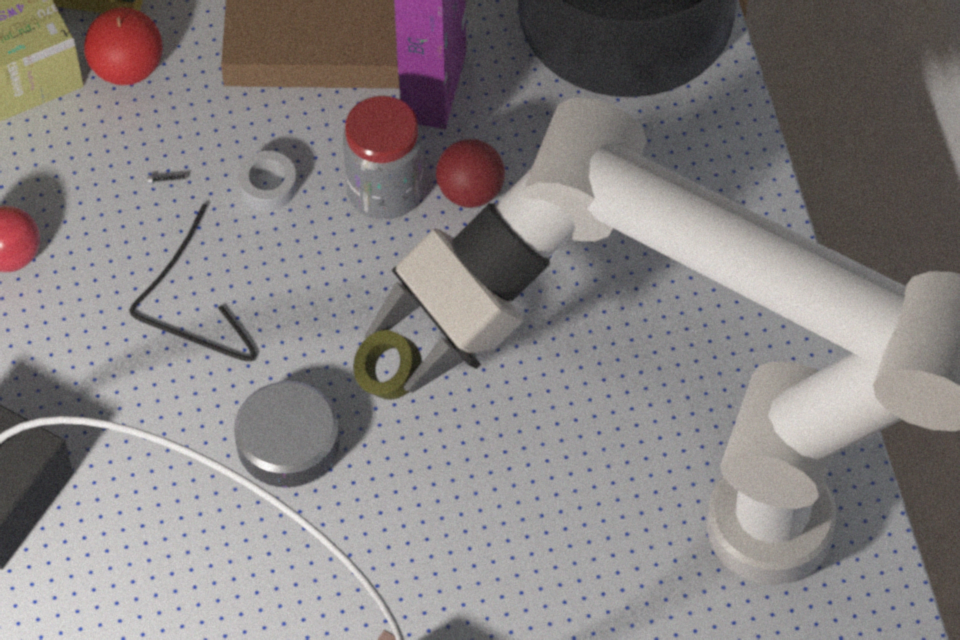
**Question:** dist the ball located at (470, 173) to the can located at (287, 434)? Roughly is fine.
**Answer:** That's roughly 0.3 m.

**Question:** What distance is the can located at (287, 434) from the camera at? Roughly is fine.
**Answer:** 2.6 m or so.

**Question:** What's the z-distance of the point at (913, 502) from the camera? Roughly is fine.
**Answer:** 3.3 m, roughly.

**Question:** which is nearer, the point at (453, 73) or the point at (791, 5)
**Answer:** Pretty sure it's the point at (453, 73).

